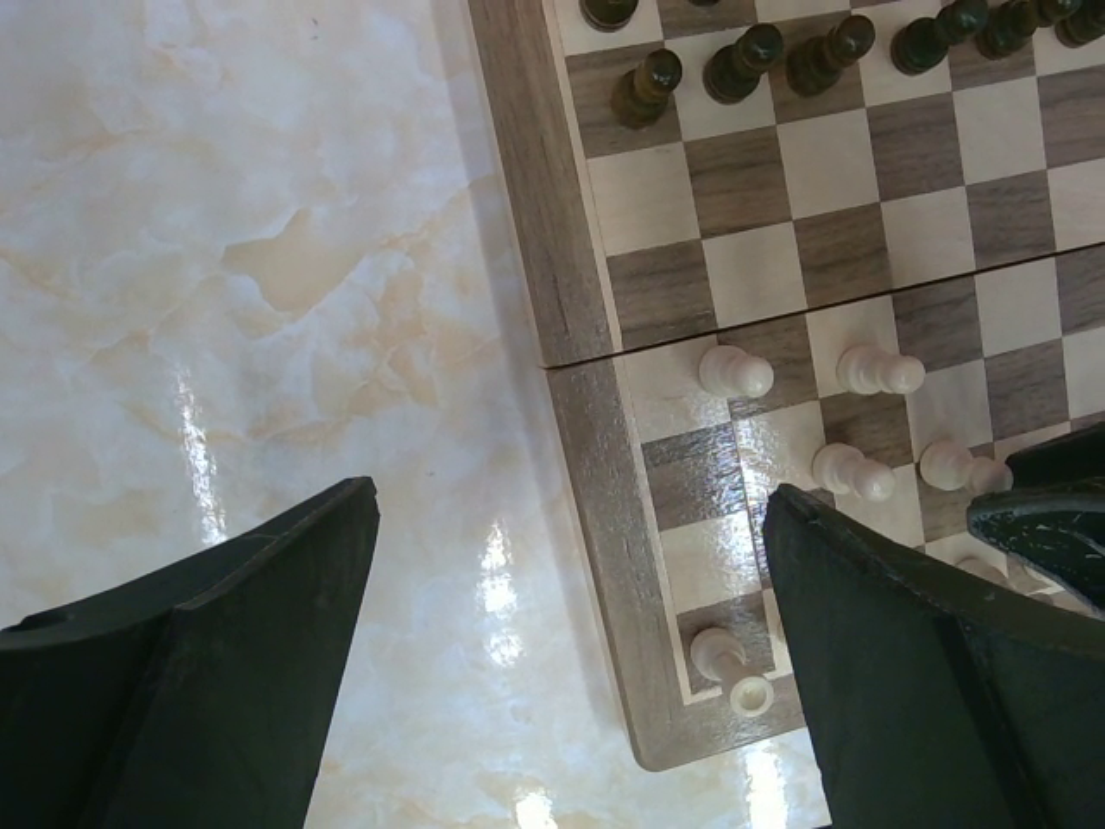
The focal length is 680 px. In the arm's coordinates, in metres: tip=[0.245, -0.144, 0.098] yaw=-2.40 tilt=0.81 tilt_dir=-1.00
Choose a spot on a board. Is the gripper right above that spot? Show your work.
Board: pixel (677, 467)
Where the gripper would land: (525, 452)
Error right in the image ≈ 0.046 m
Error up in the image ≈ -0.003 m
Image right, in the arm's axes = (cos(yaw), sin(yaw)) = (cos(-2.40), sin(-2.40)) = (-0.737, -0.675)
Image up, in the arm's axes = (-sin(yaw), cos(yaw)) = (0.675, -0.737)
Move = error right × image right + error up × image up = 0.046 × (-0.737, -0.675) + (-0.003) × (0.675, -0.737) = (-0.036, -0.029) m
Target = tip + move = (0.245, -0.144) + (-0.036, -0.029) = (0.209, -0.173) m
Length of the move = √((-0.036)² + (-0.029)²) = 0.046 m
Lined up (within 0.02 m)? 0.046 ≥ 0.02, so no
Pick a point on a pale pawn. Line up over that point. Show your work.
Pale pawn: pixel (869, 370)
Where the gripper would land: (525, 452)
Error right in the image ≈ 0.103 m
Error up in the image ≈ 0.028 m
Image right, in the arm's axes = (cos(yaw), sin(yaw)) = (cos(-2.40), sin(-2.40)) = (-0.737, -0.675)
Image up, in the arm's axes = (-sin(yaw), cos(yaw)) = (0.675, -0.737)
Move = error right × image right + error up × image up = 0.103 × (-0.737, -0.675) + 0.028 × (0.675, -0.737) = (-0.057, -0.090) m
Target = tip + move = (0.245, -0.144) + (-0.057, -0.090) = (0.188, -0.234) m
Length of the move = √((-0.057)² + (-0.090)²) = 0.107 m
Already lined up (within 0.02 m)? 0.107 ≥ 0.02, so no
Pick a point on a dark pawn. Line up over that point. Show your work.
Dark pawn: pixel (731, 76)
Where the gripper would land: (525, 452)
Error right in the image ≈ 0.057 m
Error up in the image ≈ 0.112 m
Image right, in the arm's axes = (cos(yaw), sin(yaw)) = (cos(-2.40), sin(-2.40)) = (-0.737, -0.675)
Image up, in the arm's axes = (-sin(yaw), cos(yaw)) = (0.675, -0.737)
Move = error right × image right + error up × image up = 0.057 × (-0.737, -0.675) + 0.112 × (0.675, -0.737) = (0.034, -0.121) m
Target = tip + move = (0.245, -0.144) + (0.034, -0.121) = (0.279, -0.265) m
Length of the move = √(0.034² + (-0.121)²) = 0.126 m
Already lined up (within 0.02 m)? 0.126 ≥ 0.02, so no
